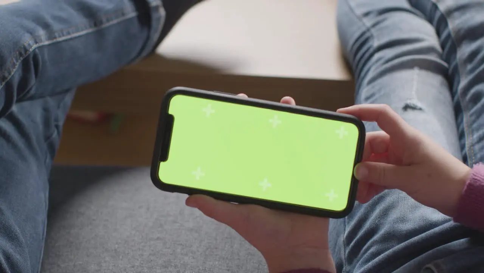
Hey, how wide's the smartphone at <257, 153>, in centimeters? Answer in a sentence. The smartphone at <257, 153> measures 7.7 cm across.
Hey, how wide's the black phone case at <256, 103>, in centimeters? Answer in a sentence. The black phone case at <256, 103> measures 7.6 cm across.
The smartphone at <257, 153>, length end to end, in centimeters? Answer in a sentence. The estimate for the length of the smartphone at <257, 153> is 14.8 cm.
What's the real length of the black phone case at <256, 103>, longest dimension, in centimeters? Answer in a sentence. At full length, the black phone case at <256, 103> measures close to 15.0 cm.
Range to the smartphone at <257, 153>, in centimeters? Answer in a sentence. The smartphone at <257, 153> appears at a camera distance of 53.3 cm.
Can you measure the black phone case at <256, 103> to the smartphone at <257, 153>, in centimeters? Answer in a sentence. The vector from the black phone case at <256, 103> to the smartphone at <257, 153> has a length of 4.0 cm.
